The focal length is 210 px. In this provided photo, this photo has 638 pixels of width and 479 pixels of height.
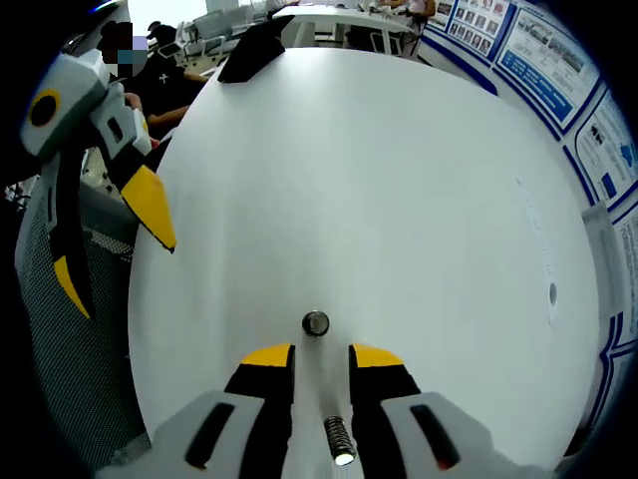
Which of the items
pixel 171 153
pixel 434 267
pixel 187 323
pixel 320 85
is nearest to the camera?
pixel 187 323

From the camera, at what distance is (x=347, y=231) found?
0.626 ft

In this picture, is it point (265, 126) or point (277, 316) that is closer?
point (277, 316)

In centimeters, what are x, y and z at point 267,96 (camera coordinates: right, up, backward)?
(-8.9, 24.2, -26.6)

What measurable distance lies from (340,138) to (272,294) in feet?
0.641

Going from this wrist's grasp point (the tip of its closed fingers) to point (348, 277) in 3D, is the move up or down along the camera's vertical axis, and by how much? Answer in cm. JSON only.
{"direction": "up", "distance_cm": 3.6}

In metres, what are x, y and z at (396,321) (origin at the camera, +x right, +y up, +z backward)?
(0.063, -0.064, -0.165)

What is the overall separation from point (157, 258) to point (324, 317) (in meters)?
0.179

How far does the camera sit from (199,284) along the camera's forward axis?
16.5 cm

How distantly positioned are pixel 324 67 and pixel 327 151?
0.921 ft

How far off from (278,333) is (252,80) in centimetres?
42.3

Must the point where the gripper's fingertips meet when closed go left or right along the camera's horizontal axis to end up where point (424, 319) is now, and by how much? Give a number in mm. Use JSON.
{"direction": "right", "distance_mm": 87}

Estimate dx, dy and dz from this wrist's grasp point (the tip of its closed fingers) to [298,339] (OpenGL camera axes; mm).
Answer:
(-24, -12, -30)

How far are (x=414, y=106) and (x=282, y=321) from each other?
381mm

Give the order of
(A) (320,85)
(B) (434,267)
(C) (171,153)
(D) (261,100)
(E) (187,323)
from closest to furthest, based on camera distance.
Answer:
(E) (187,323)
(B) (434,267)
(C) (171,153)
(D) (261,100)
(A) (320,85)

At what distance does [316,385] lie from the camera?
0.143 m

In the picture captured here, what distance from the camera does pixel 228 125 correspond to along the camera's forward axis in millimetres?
238

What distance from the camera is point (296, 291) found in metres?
0.169

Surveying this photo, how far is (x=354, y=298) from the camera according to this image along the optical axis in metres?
0.170

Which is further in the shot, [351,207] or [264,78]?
[264,78]

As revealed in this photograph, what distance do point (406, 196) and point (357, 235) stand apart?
7.5 cm

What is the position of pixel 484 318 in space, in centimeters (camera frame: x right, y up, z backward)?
(17.4, -7.7, -16.7)

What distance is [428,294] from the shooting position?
0.174 m

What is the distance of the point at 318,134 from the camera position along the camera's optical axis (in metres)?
0.234

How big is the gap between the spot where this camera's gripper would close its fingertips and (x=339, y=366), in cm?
4.3

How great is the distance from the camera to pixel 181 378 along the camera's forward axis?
5.20 inches

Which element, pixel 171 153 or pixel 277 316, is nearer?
pixel 277 316
